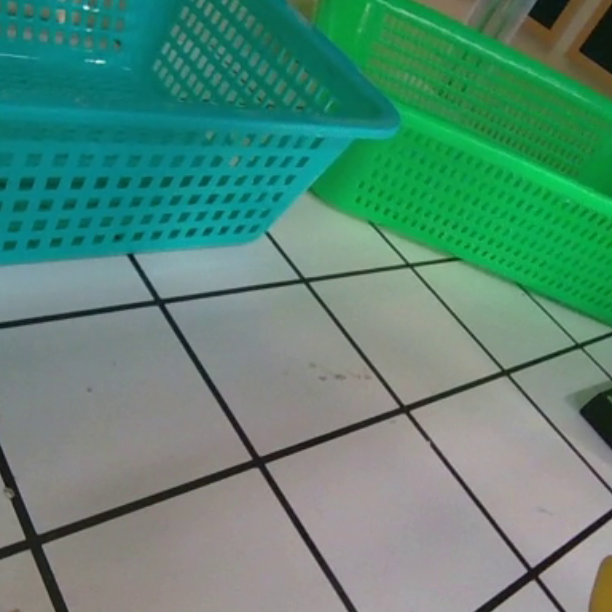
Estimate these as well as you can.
In the photo, the tile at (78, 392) appears, relative to the green basket at (515, 169), more to the left.
Toward the tile, the green basket at (515, 169) must move in the image in this vertical direction: down.
